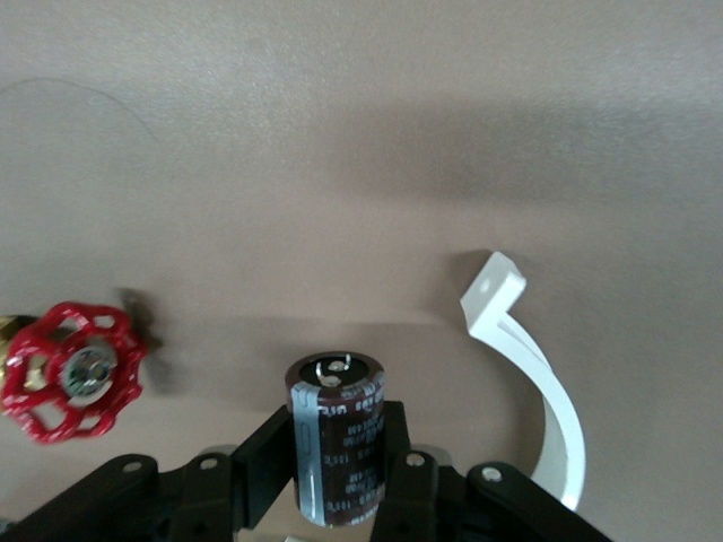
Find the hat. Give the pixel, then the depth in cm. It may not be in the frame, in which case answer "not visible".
not visible
Depth of the capacitor from the viewer? It may not be in the frame, in which case answer "not visible".
12.2 centimetres.
Guess how far the point at (x=364, y=495) is from the lens.
12.9 centimetres.
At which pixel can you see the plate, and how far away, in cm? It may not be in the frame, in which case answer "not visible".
not visible
Depth reading at the red handwheel valve? It may not be in the frame, in which case answer "not visible".
15.0 centimetres.
